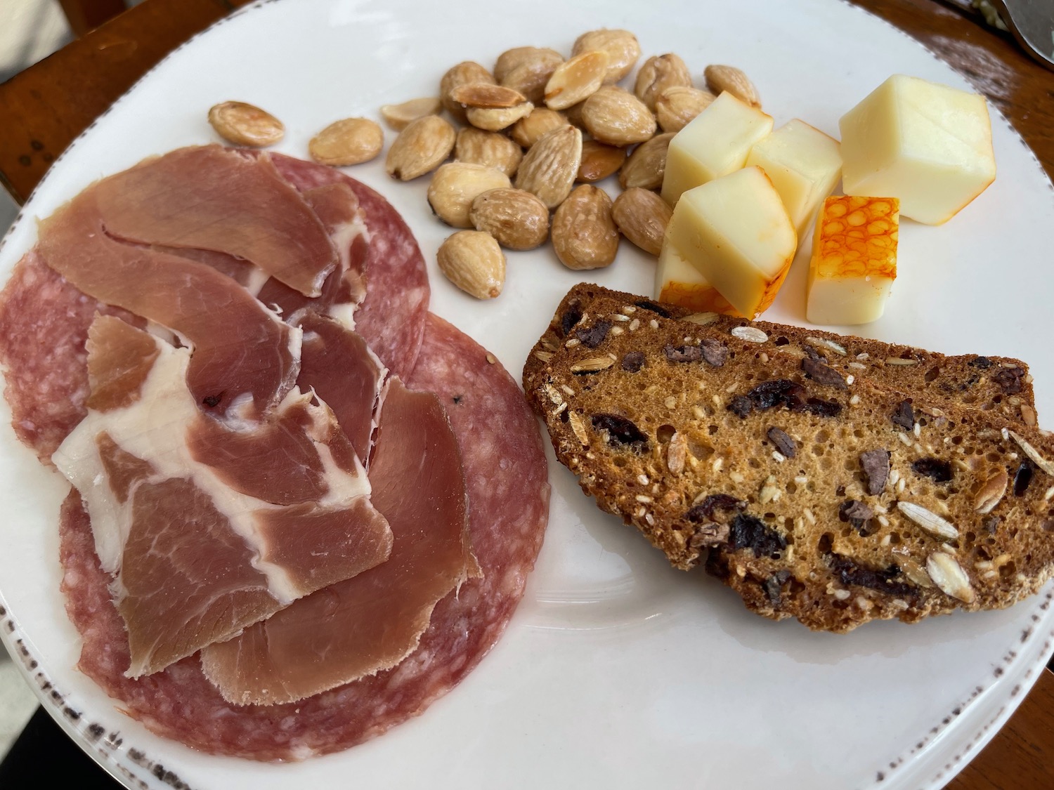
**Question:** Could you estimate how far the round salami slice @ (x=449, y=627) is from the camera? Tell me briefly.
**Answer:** Roughly 208 mm.

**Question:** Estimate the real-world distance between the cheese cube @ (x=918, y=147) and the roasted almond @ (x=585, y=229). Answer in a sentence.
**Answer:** I get 78 mm.

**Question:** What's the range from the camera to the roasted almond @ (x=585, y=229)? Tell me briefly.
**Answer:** 245 mm or so.

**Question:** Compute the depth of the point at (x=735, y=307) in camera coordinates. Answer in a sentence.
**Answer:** Its depth is about 236 mm.

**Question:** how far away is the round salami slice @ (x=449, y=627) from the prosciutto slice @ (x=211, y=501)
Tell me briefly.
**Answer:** ~54 mm

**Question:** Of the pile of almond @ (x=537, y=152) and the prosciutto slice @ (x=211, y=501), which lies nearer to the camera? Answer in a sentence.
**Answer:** The prosciutto slice is closer to the camera.

